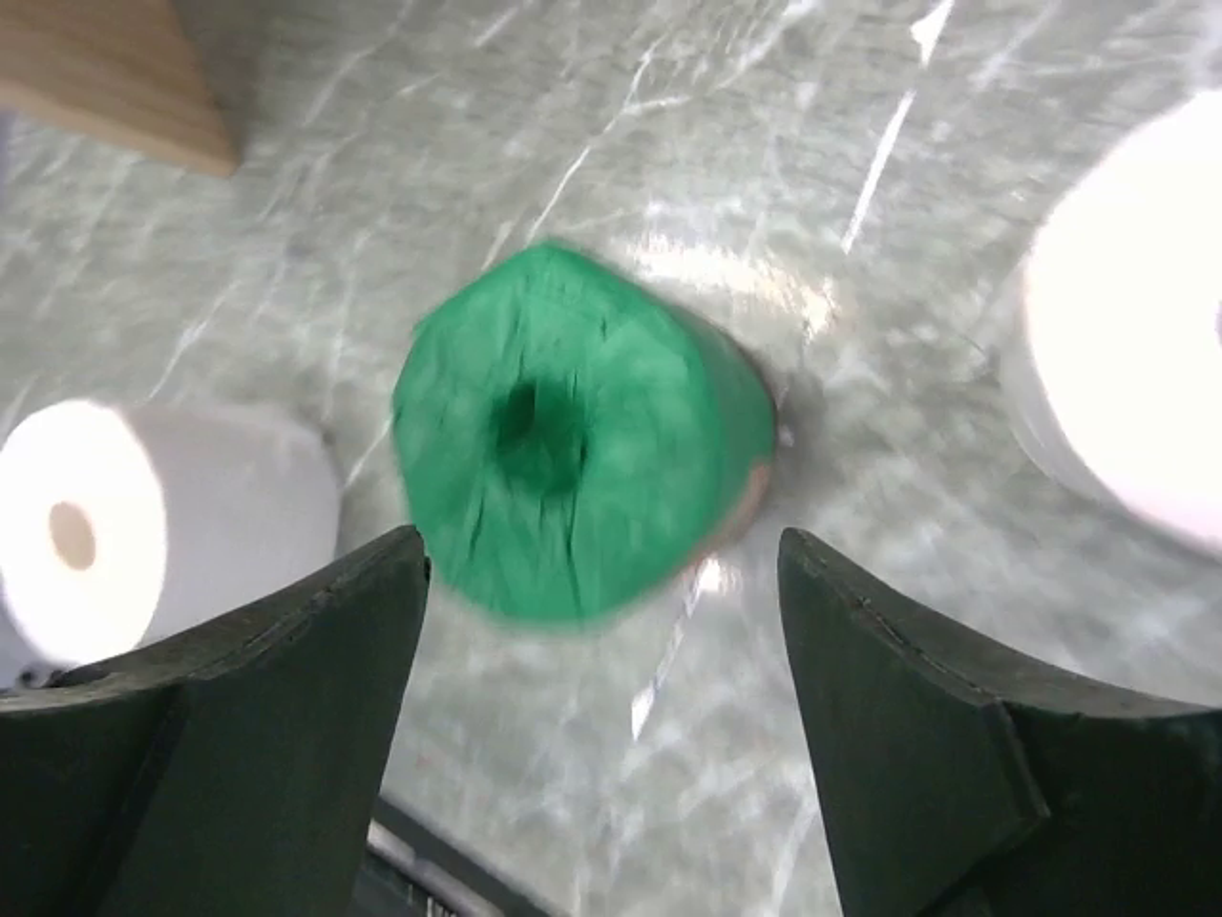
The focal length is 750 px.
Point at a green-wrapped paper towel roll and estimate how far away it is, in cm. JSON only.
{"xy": [583, 430], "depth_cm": 22.0}
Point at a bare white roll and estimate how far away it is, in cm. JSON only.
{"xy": [149, 520], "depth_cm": 29.9}
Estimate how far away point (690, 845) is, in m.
0.333
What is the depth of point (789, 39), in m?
0.297
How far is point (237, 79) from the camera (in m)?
0.397
